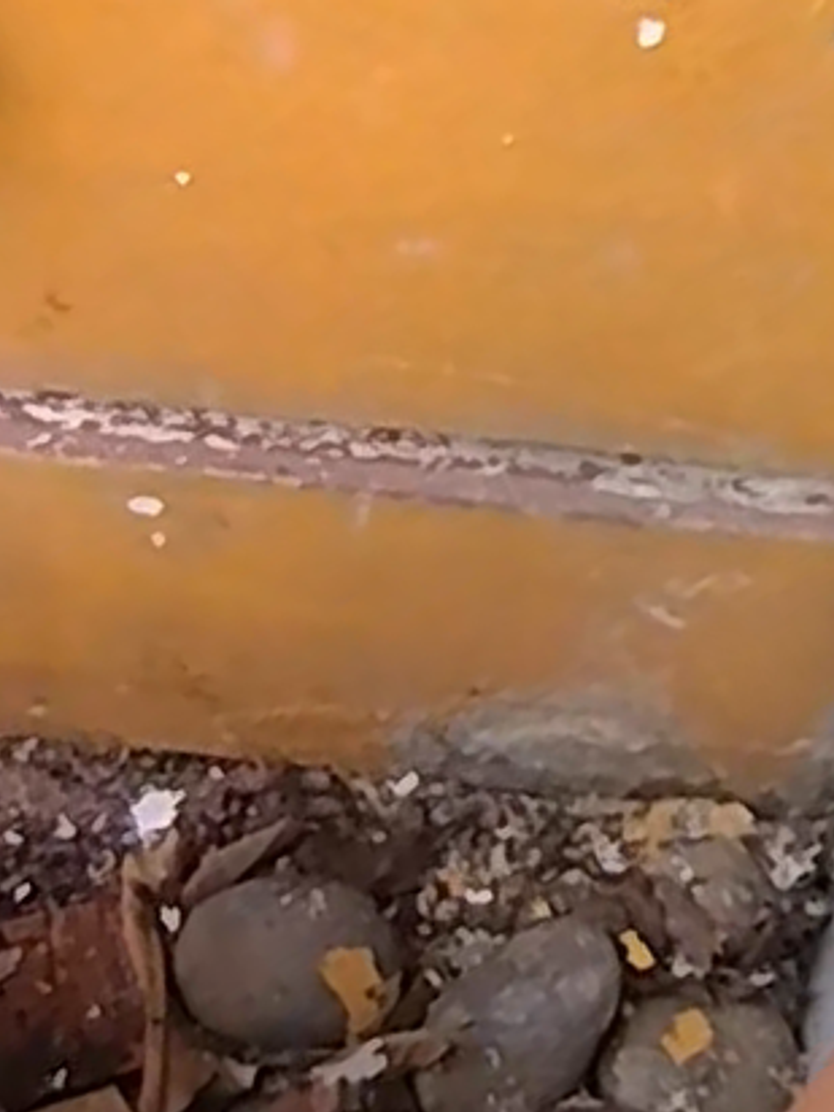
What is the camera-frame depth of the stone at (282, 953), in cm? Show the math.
Edge pixels: (172, 964), (400, 964)
Real span parallel to the image plane ≈ 11.0 cm
Apparent span = 400 − 172 = 228 px
Focal length ≈ 1600 px
Depth = focal length × real span / apparent span = 1600 × 11.0 / 228 = 77.2 cm
